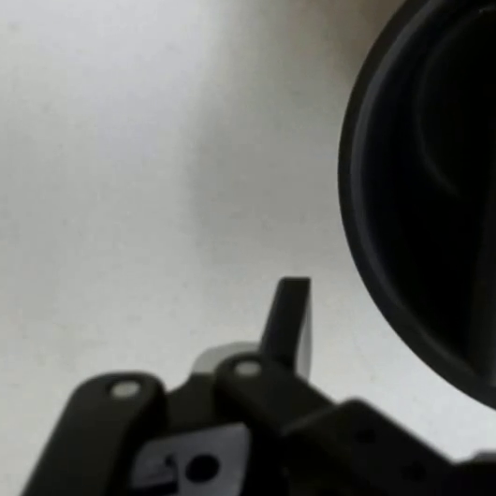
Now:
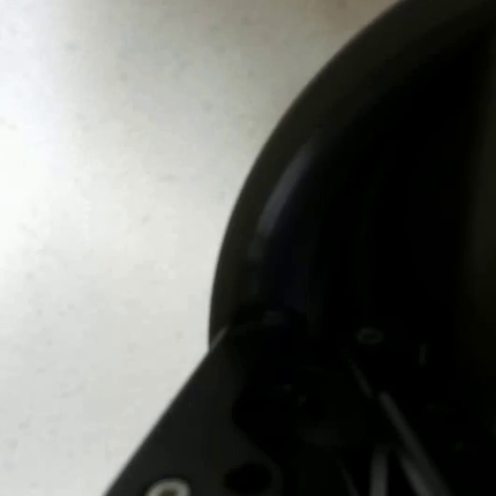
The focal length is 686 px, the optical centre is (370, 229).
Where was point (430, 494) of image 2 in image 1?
on the gripper
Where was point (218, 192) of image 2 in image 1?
[335, 105]
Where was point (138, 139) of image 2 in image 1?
[275, 63]
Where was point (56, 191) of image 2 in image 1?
[211, 103]
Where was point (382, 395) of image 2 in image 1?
on the gripper
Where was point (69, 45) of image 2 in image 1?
out of view
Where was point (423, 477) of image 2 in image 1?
on the gripper
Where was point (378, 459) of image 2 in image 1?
on the gripper
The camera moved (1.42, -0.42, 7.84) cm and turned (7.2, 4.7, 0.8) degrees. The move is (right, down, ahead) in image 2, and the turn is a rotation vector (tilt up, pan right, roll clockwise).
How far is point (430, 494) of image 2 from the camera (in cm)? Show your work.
Match in image 1: it moves with the camera, so can't triangulate
Estimated depth ≈ 8.9 cm
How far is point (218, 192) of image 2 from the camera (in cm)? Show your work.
Match in image 1: (335, 105)
Lens distortion: small
With the camera's turn undone = (335, 105) rotated by (-7.2, -4.7, -0.8) degrees = (278, 193)
Parallax in x = 278 - 218 = 60 px
Pixels from centre = 278 - 370 = -92 px
Depth = (focal length · move right - pixels from centre · move ahead) / parallax = (686 · 1.42 - (-92) · 7.84) / 60 = (974.12 - (-721.28)) / 60 = 1695.4 / 60 = 28.3 cm
